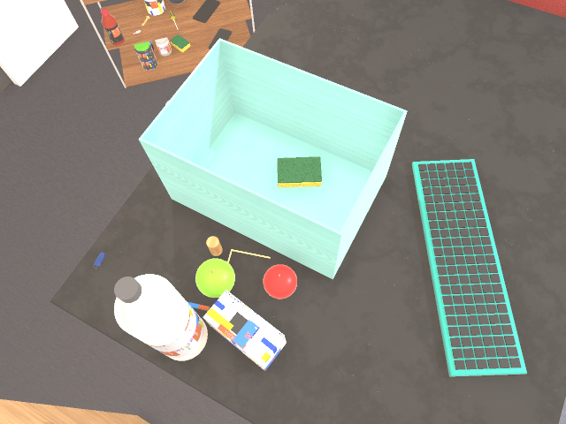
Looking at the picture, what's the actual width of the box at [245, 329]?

2.5 in.

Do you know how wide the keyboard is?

5.2 in.

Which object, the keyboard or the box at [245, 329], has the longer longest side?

The keyboard.

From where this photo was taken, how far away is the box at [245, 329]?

30.8 in.

